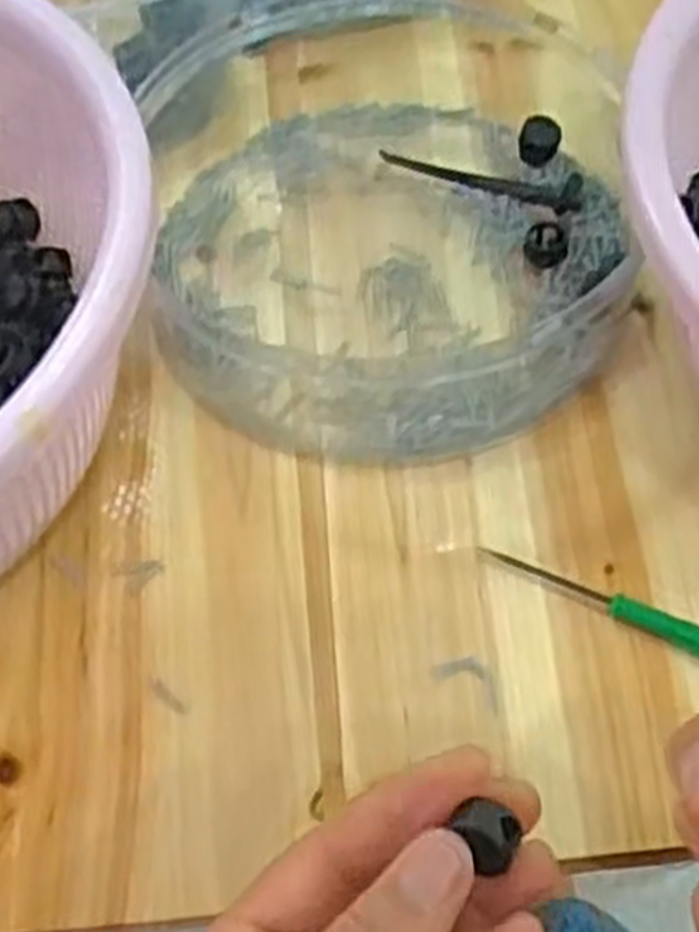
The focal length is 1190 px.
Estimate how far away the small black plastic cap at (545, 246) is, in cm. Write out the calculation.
Edge pixels: (543, 221), (543, 271)
Physical size: about 2.0 cm
Size in pixels = 271 - 221 = 50 px
Distance = focal length * physical size / size in pixels = 1190 * 2.0 / 50 = 47.6 cm
